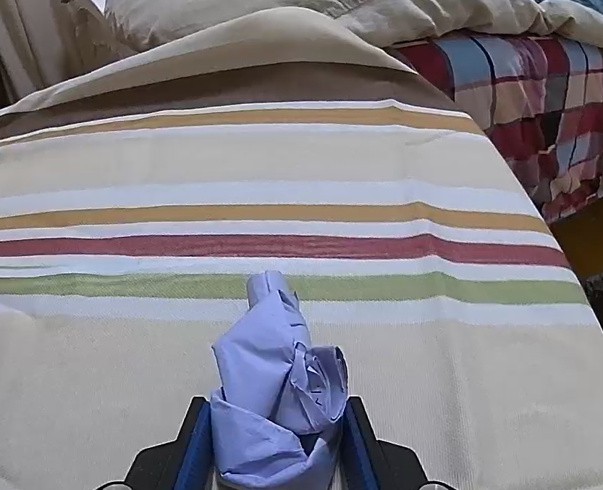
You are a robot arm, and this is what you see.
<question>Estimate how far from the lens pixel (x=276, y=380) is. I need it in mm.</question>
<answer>About 111 millimetres.</answer>
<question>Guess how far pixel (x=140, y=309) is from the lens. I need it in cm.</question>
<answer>Approximately 15.5 centimetres.</answer>
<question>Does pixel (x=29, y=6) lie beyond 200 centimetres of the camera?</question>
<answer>nope</answer>
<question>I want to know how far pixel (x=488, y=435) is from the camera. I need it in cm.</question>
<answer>Approximately 11.5 centimetres.</answer>
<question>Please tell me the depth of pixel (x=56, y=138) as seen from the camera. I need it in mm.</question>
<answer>That's 259 millimetres.</answer>
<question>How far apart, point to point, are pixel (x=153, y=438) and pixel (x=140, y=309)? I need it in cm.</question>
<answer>Close to 5.2 centimetres.</answer>
